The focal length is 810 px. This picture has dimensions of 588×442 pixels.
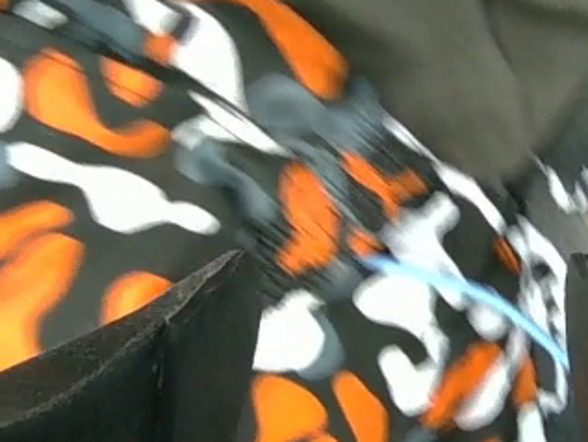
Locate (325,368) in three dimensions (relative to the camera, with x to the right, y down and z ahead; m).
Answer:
(0.011, 0.049, 0.276)

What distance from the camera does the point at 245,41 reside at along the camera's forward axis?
0.213m

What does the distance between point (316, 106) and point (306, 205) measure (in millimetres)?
33

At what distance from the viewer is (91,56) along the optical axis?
0.241 meters

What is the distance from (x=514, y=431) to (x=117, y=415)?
0.206 m

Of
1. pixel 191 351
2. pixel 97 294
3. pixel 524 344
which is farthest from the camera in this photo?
pixel 524 344

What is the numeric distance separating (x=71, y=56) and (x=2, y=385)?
164 mm

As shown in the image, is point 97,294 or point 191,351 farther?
point 97,294

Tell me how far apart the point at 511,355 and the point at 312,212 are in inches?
3.18

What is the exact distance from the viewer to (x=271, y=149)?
0.243 m

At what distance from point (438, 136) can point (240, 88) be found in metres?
0.068

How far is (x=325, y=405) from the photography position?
0.923 ft

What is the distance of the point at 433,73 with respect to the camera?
0.243m

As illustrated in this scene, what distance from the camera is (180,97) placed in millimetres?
241

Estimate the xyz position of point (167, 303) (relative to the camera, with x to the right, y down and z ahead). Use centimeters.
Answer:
(-1.7, 1.2, 12.0)

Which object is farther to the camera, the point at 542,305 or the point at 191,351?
the point at 542,305

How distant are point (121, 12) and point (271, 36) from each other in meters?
0.049

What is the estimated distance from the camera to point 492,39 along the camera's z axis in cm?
22.6

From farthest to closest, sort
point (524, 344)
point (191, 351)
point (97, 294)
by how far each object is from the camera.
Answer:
1. point (524, 344)
2. point (97, 294)
3. point (191, 351)

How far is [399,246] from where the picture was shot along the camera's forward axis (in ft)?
0.806

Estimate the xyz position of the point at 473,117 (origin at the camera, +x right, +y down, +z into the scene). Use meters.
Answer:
(0.055, -0.031, 0.241)

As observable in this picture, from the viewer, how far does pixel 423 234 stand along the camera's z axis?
0.244 m

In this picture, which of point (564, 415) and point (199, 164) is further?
point (564, 415)
